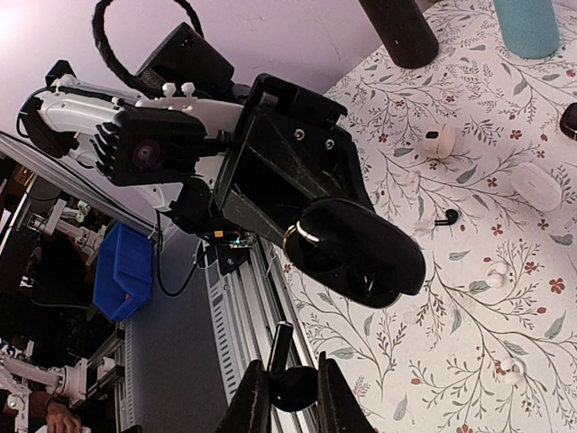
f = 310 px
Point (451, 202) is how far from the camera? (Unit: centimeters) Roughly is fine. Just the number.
34

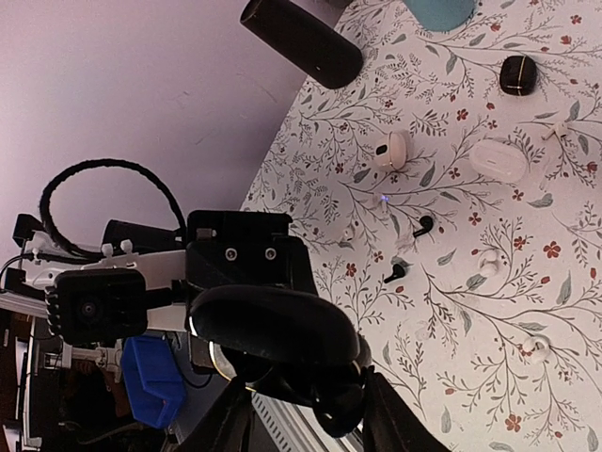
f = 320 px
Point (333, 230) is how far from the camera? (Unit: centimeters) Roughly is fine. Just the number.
47

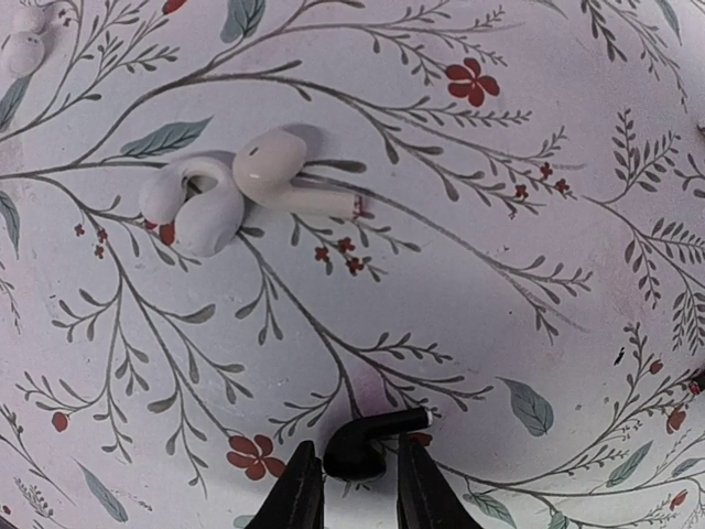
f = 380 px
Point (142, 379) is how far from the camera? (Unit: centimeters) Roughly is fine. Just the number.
10

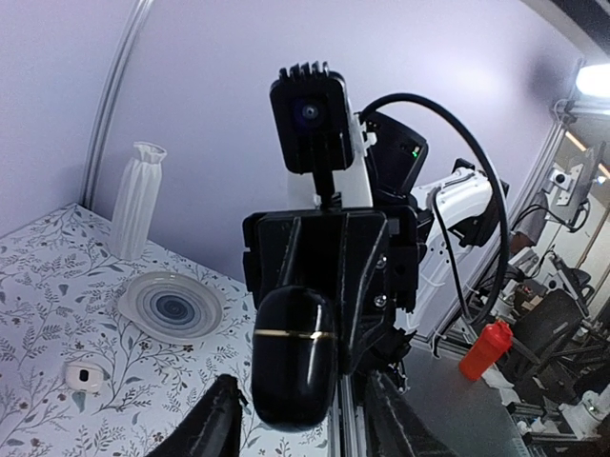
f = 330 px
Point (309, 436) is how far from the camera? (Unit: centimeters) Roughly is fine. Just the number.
43

